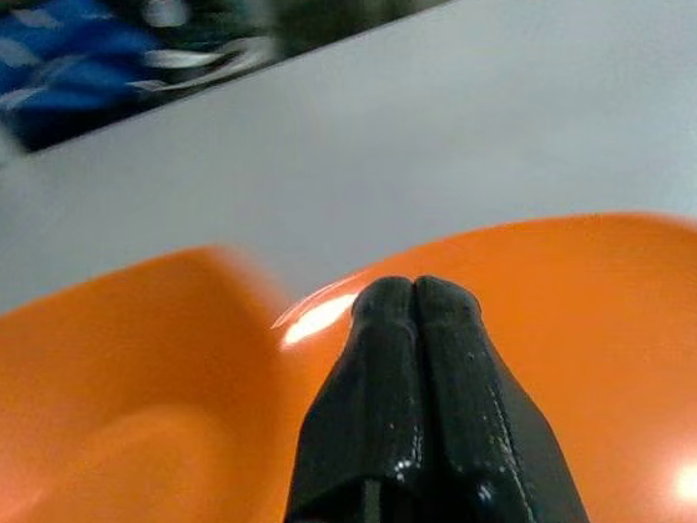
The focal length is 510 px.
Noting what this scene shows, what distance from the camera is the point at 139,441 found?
0.751 feet

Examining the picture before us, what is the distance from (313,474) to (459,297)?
1.62 inches

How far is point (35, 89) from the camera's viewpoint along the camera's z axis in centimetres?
60.7

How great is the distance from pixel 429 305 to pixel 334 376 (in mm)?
23

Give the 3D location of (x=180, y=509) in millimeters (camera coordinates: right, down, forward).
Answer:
(-64, 95, 197)

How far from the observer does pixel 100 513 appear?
0.685 feet

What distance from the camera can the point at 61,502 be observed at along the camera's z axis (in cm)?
21.8

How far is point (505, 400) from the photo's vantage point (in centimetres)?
6.4

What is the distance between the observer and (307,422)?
7.0 centimetres

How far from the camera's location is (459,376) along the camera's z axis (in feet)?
0.218

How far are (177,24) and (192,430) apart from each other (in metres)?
0.842

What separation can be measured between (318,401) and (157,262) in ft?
0.632

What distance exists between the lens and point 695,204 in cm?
26.9

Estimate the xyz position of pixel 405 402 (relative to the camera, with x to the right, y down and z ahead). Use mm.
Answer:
(7, 17, 63)

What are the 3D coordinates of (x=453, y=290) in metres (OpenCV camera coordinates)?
(0.019, 0.005, 0.093)

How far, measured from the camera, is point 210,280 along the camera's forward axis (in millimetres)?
231
